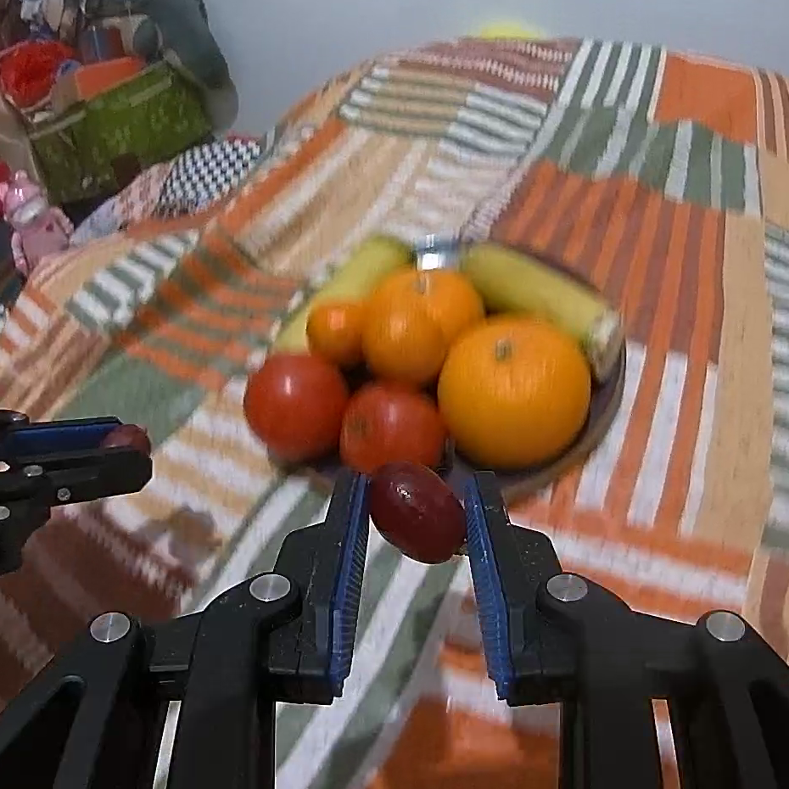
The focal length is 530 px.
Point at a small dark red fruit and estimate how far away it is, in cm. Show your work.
Location: (414, 510)
Edges: (376, 472), (457, 552)
Size in the image = √((457 − 376)² + (552 − 472)²) = 114 px
Physical size ≈ 2.7 cm
Depth = focal length × physical size ÷ size in the image = 530 × 2.7 ÷ 114 = 12.6 cm
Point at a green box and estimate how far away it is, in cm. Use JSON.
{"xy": [150, 119], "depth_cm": 128.6}
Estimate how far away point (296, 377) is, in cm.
22.4
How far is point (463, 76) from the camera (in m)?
0.489
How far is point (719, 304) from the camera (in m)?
0.281
